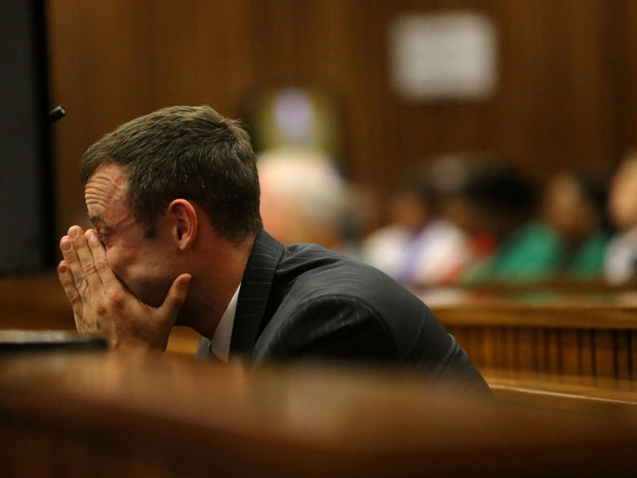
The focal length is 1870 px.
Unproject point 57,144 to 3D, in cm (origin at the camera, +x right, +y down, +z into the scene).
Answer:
(-181, -65, 1296)

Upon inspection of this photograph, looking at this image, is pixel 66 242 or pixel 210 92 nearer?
pixel 66 242

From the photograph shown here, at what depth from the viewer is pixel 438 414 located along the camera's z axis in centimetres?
106

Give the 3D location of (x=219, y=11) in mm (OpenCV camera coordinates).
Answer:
(-742, -1707, 14029)

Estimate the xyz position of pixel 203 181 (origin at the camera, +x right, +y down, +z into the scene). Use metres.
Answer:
(-0.20, -0.10, 3.23)

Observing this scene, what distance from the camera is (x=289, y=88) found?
14.3m

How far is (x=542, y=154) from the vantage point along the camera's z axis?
15.5m

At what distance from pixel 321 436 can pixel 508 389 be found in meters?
2.49

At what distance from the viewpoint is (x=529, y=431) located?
3.38 ft

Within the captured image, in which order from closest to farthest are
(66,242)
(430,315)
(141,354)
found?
(141,354) < (430,315) < (66,242)

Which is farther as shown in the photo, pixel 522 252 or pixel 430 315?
pixel 522 252

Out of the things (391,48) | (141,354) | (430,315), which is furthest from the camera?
(391,48)

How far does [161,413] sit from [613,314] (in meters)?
3.68

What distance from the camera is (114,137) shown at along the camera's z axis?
3366 millimetres

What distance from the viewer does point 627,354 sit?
185 inches

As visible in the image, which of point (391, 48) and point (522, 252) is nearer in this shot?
point (522, 252)

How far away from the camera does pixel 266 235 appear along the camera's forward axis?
3.36 meters

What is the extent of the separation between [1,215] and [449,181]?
10.9m

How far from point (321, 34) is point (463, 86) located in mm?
1366

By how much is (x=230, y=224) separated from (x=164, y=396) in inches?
82.7

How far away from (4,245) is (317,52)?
11.6m

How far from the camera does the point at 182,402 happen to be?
1.15 m

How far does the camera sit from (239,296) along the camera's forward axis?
3.08 m
